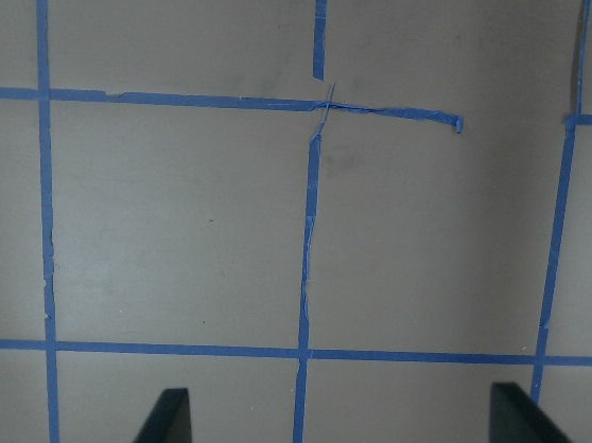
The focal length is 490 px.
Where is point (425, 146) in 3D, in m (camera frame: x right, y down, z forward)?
(0.120, -0.069, 0.453)

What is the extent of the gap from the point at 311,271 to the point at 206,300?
0.105m

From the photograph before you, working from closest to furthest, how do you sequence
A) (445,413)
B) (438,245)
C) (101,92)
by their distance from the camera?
(101,92) < (438,245) < (445,413)

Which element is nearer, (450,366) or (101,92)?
(101,92)

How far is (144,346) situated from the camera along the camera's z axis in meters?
0.482

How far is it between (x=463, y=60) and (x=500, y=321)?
0.253 m

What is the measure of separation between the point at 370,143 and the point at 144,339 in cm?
28.7

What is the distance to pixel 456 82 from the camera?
0.443 metres

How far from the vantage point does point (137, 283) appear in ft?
1.546

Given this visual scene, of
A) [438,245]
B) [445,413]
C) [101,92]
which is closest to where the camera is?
[101,92]

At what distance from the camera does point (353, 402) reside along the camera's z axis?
49.7 cm

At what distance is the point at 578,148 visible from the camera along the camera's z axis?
456 mm

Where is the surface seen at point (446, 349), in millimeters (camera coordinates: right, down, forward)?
(149, 127, 489)

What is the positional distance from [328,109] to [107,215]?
8.90 inches

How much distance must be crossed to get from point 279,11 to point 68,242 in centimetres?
28.6

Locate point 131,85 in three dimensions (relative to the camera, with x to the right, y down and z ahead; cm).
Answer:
(-14.7, -12.1, 43.9)

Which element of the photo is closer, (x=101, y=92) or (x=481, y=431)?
(x=101, y=92)

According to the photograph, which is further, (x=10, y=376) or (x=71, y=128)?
(x=10, y=376)

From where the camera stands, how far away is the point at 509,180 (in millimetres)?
460

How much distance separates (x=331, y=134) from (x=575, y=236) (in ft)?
0.838

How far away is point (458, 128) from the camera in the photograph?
44.9 cm

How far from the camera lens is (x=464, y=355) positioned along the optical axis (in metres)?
0.489

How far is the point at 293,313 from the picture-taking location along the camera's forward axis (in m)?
0.479
